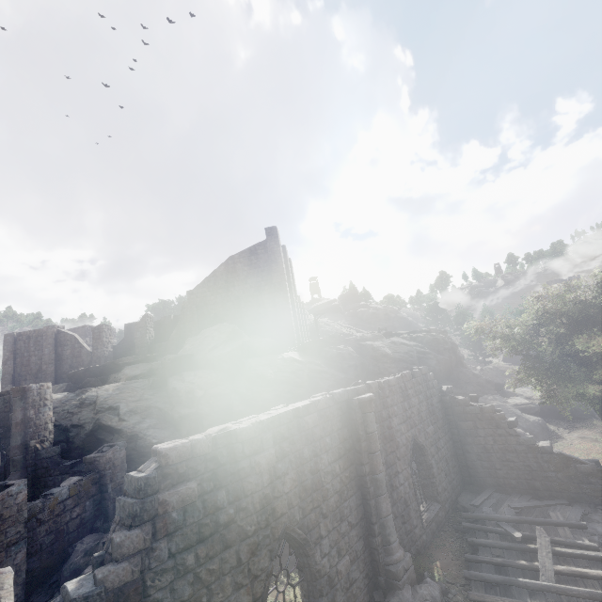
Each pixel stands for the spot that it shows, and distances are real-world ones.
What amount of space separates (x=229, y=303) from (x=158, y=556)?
2571 cm

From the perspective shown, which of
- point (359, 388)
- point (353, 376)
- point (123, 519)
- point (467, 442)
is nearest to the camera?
point (123, 519)

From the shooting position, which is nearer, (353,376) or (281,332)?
(353,376)

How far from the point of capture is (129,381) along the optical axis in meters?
23.6

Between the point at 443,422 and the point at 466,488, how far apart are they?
3515 mm

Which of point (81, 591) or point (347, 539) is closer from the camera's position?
point (81, 591)

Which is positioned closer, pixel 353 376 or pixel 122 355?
pixel 353 376

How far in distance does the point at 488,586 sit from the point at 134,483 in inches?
458

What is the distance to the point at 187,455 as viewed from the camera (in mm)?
6398

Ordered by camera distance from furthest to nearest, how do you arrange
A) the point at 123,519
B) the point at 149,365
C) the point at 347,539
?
the point at 149,365 → the point at 347,539 → the point at 123,519

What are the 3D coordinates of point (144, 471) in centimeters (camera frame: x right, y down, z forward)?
(-315, 343, 605)

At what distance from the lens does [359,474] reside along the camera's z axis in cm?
1032

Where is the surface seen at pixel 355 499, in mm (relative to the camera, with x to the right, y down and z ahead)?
(1783, 6558, 9922)

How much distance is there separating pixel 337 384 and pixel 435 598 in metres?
13.9

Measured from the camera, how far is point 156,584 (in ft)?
18.0

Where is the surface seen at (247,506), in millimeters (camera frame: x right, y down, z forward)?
(-1254, 4849, 7102)

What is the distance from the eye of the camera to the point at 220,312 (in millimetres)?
30422

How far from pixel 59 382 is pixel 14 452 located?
1726 cm

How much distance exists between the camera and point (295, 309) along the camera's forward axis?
113 ft

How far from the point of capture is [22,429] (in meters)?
16.4

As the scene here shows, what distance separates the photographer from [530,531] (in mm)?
11461

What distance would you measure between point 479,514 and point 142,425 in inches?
741

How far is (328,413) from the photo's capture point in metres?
10.0
